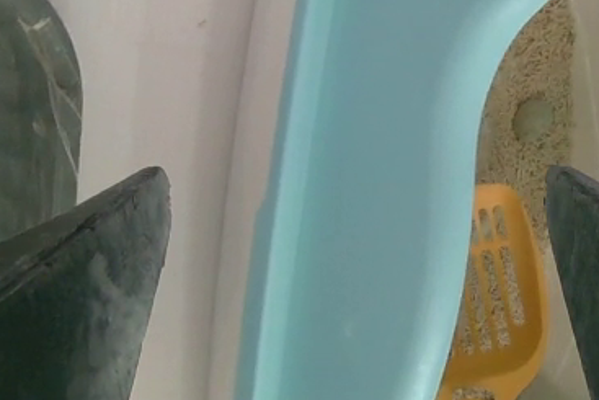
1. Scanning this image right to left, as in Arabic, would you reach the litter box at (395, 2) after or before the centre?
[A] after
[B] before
[B] before
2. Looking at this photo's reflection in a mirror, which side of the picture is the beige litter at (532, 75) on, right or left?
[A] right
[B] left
[B] left
